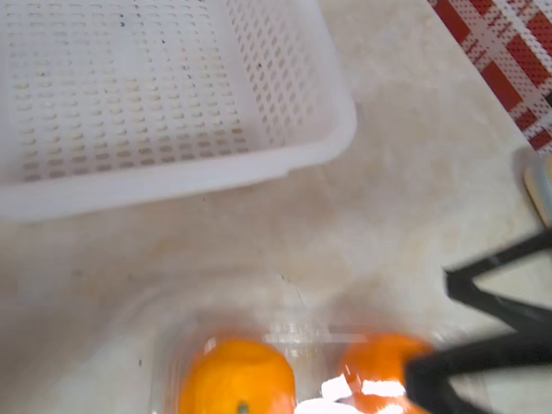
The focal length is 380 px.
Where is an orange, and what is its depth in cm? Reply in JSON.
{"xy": [238, 392], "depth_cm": 22.3}
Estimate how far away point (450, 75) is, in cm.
46.1
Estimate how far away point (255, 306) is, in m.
0.29
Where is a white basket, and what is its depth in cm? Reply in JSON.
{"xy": [79, 47], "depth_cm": 32.2}
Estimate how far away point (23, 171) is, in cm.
27.7
